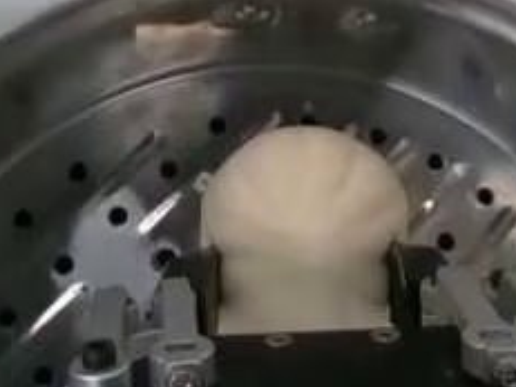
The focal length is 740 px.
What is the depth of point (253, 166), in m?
0.240
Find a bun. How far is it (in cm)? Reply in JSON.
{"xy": [307, 209], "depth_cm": 23.3}
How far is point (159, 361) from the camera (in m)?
0.148
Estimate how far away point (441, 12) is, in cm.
22.4
